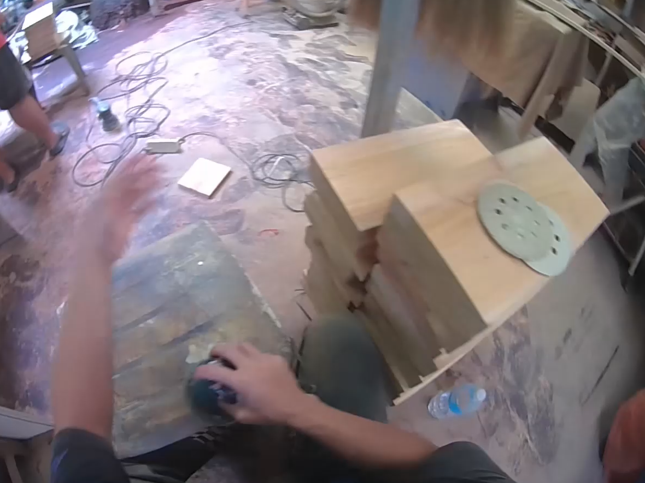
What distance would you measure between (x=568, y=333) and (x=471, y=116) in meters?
1.383

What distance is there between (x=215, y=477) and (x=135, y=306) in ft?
1.900

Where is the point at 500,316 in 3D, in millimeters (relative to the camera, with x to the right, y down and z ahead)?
(205, 85, 337)

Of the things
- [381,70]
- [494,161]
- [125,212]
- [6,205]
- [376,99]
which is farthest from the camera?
[6,205]

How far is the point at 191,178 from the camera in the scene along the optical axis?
1328mm

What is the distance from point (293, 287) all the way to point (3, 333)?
1231 mm

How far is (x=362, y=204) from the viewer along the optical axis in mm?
544

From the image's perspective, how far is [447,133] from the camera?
68.0 cm

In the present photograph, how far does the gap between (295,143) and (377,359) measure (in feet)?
3.900

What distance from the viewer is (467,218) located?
0.388 metres

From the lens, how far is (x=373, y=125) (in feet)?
2.383

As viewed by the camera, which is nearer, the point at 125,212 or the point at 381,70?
the point at 125,212

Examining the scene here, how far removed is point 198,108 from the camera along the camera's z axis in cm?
169.2

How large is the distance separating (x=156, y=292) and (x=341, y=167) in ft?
1.571

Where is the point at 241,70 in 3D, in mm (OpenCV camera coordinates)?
(-507, -1139, 1977)

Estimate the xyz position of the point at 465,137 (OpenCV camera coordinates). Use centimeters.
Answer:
(33.0, -22.6, 68.4)

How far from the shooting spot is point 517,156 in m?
0.479

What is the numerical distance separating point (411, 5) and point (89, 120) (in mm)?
1986

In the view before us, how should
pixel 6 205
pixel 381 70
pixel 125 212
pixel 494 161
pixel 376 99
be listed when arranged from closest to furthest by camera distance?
pixel 125 212, pixel 494 161, pixel 381 70, pixel 376 99, pixel 6 205

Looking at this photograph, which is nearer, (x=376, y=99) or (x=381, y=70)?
(x=381, y=70)

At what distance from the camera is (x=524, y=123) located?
165.9 centimetres

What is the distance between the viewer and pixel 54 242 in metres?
1.087
